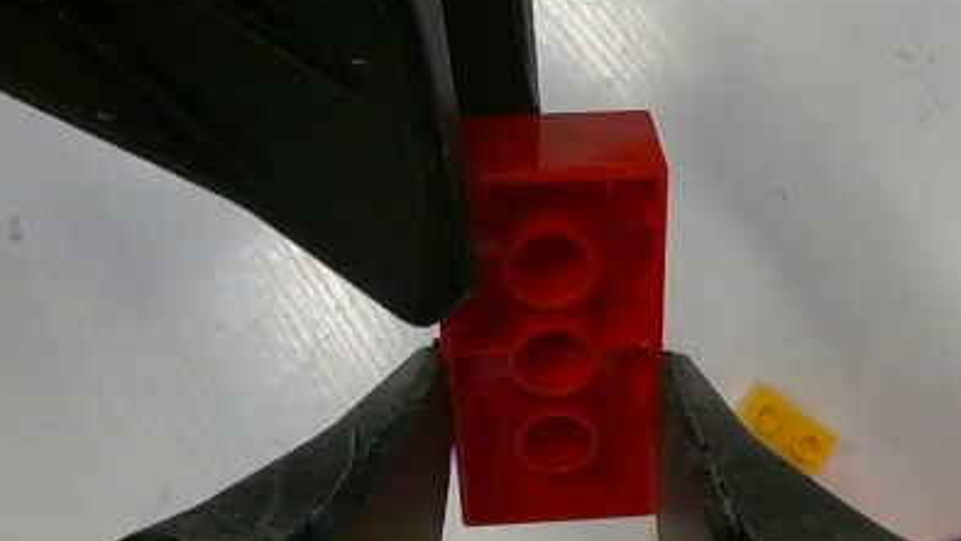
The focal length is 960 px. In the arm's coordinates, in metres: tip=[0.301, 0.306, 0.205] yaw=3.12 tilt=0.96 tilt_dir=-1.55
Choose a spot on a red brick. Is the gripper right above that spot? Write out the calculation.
Red brick: at (558, 321)
Going straight down, the gripper lands at: (552, 374)
Offset right in the picture ≈ 0.003 m
Offset up in the picture ≈ 0.007 m
Picture right, in the arm's axes = (cos(yaw), sin(yaw)) = (cos(3.12), sin(3.12)) = (-1.000, 0.022)
Picture up, in the arm's axes = (-sin(yaw), cos(yaw)) = (-0.022, -1.000)
Move = offset right · picture right + offset up · picture up = 0.003 · (-1.000, 0.022) + 0.007 · (-0.022, -1.000) = (-0.003, -0.007) m
Target = tip + move = (0.301, 0.306) + (-0.003, -0.007) = (0.298, 0.299) m
Distance to move = √((-0.003)² + (-0.007)²) = 0.008 m
Lined up (within 0.02 m)? 0.008 < 0.02, so yes
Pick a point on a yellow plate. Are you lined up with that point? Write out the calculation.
Yellow plate: at (788, 427)
Going straight down, the gripper lands at: (552, 374)
Offset right in the picture ≈ 0.060 m
Offset up in the picture ≈ -0.026 m
Picture right, in the arm's axes = (cos(yaw), sin(yaw)) = (cos(3.12), sin(3.12)) = (-1.000, 0.022)
Picture up, in the arm's axes = (-sin(yaw), cos(yaw)) = (-0.022, -1.000)
Move = offset right · picture right + offset up · picture up = 0.060 · (-1.000, 0.022) + (-0.026) · (-0.022, -1.000) = (-0.059, 0.027) m
Target = tip + move = (0.301, 0.306) + (-0.059, 0.027) = (0.242, 0.333) m
Distance to move = √((-0.059)² + 0.027²) = 0.065 m
Lined up (within 0.02 m)? 0.065 ≥ 0.02, so no
